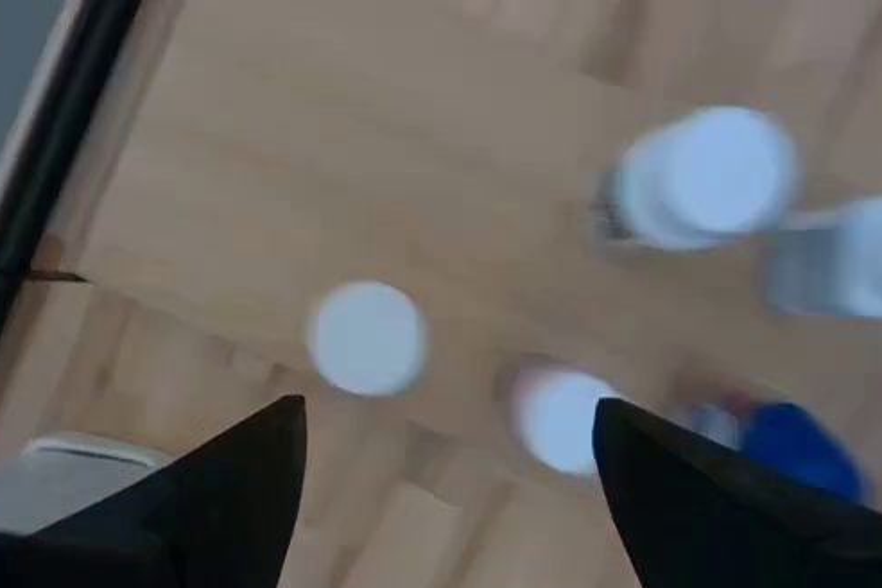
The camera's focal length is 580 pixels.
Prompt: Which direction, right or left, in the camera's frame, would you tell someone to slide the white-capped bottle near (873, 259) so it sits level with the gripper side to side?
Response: Left.

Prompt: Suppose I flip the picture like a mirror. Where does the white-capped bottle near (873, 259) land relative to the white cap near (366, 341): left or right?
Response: Left.

